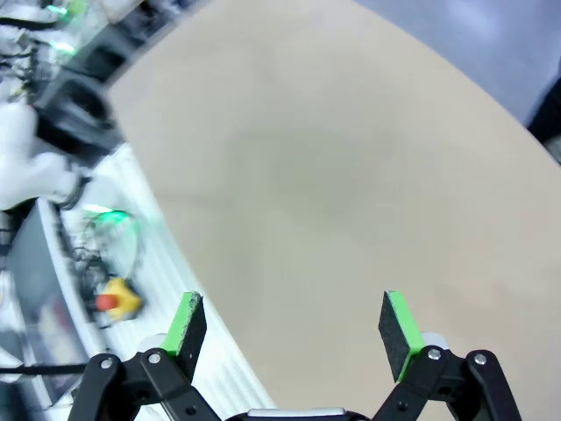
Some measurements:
What's the depth to point (260,84)?
0.577 m
Check the photo: how much farther is point (499,99) than point (453,234)?
0.858 m
What's the distance between point (102,31) and point (453,234)?
1.556 m
What distance is point (503,256) from the camera at?
0.374 m
Quick one: depth of point (130,70)?
0.742 m
